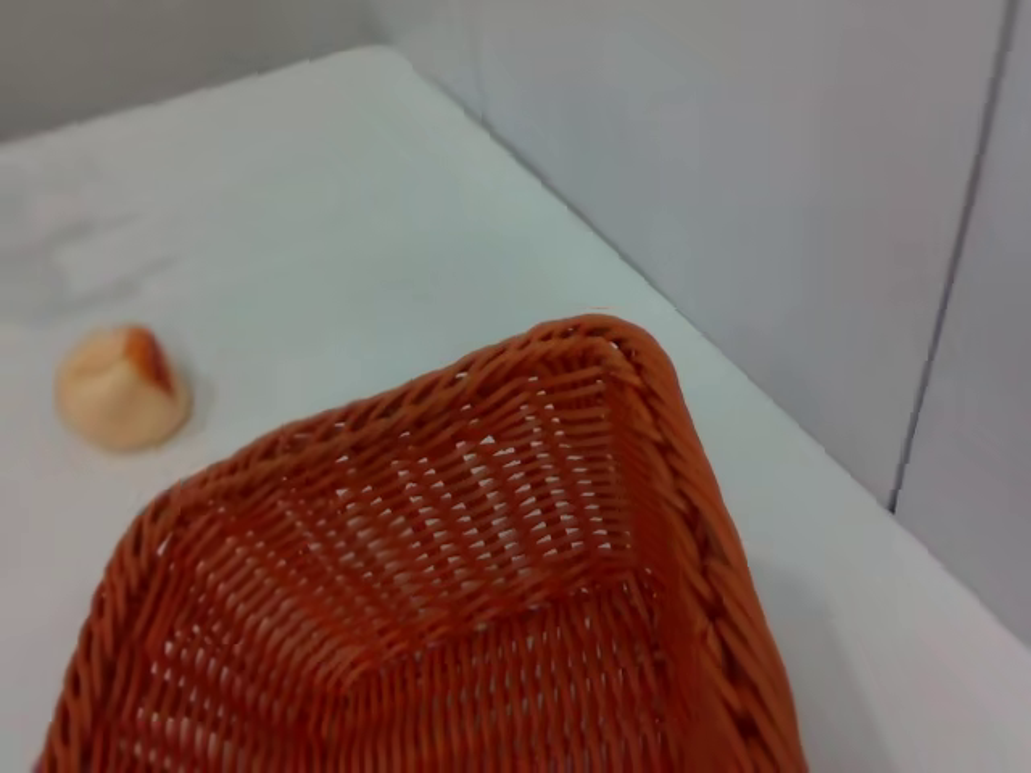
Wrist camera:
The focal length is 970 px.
> I need the width of the pastry. (in inches)
About 2.0 inches
> Looking at this photo, what's the depth of the basket? (in inches)
About 14.2 inches
> the depth at the pastry? (in inches)
About 16.8 inches
